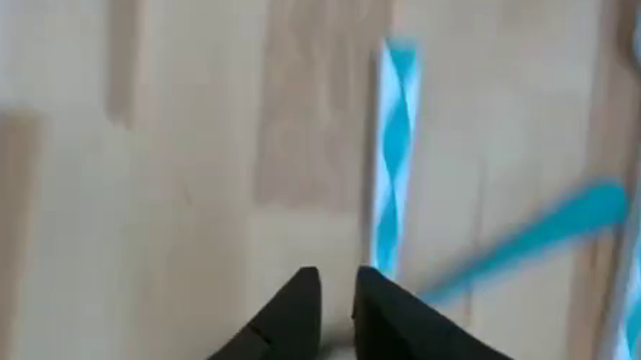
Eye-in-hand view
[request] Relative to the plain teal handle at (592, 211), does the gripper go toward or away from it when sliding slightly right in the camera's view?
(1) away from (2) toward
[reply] 2
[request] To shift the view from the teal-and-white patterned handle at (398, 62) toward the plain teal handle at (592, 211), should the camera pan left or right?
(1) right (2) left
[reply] 1
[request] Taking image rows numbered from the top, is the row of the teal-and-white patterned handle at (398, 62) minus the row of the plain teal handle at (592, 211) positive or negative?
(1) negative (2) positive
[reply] 1
